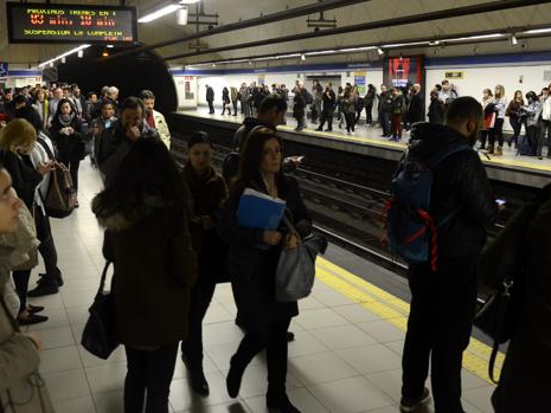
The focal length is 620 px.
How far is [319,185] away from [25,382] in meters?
14.2

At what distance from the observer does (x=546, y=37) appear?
61.9 feet

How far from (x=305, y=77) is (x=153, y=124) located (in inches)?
1061

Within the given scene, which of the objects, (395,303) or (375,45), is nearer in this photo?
(395,303)

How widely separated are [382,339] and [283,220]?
1787 millimetres

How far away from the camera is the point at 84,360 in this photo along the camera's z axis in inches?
167

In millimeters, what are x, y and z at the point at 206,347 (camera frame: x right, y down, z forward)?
(-500, 1025, 4532)

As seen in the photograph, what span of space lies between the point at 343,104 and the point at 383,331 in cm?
1775

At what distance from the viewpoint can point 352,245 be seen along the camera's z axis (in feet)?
32.5

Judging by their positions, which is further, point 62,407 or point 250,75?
point 250,75

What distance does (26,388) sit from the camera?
184cm

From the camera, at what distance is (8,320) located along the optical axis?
1.83 meters

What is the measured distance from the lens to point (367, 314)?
5.28 metres

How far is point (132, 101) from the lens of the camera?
16.0 ft

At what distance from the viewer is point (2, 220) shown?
1829 mm

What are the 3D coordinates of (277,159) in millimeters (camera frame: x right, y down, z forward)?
(13, -258, 3395)

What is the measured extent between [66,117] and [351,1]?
4.77m

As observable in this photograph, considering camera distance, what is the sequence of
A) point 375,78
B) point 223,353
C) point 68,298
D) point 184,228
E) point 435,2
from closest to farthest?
point 184,228 → point 223,353 → point 68,298 → point 435,2 → point 375,78

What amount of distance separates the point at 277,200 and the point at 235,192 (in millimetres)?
249

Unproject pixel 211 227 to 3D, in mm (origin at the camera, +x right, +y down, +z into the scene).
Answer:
(-389, 130, 3789)

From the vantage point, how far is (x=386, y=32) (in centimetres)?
2451

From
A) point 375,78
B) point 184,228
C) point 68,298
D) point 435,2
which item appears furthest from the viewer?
point 375,78

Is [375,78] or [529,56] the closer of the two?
[529,56]
